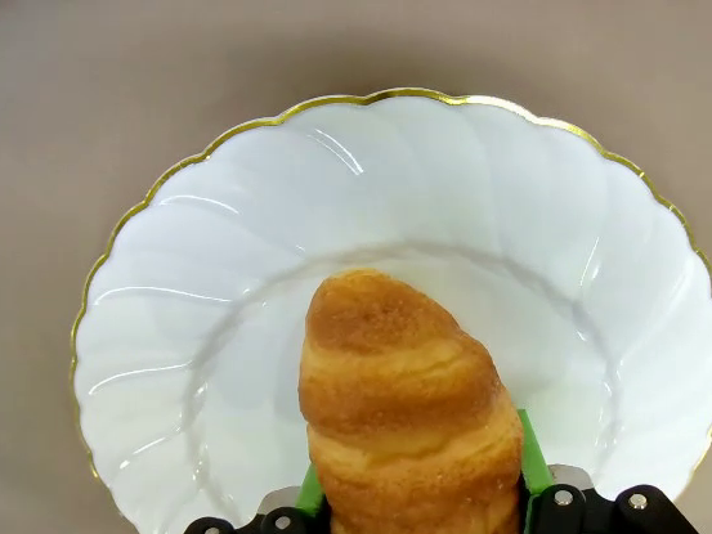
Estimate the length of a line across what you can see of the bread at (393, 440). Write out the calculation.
True span ~ 5.4 cm
Edges: (310, 455), (519, 419)
Span in pixels = sqrt((519 - 310)**2 + (455 - 419)**2) = 212 px
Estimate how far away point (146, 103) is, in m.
0.104
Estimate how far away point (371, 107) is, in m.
0.096
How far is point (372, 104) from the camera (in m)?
0.096
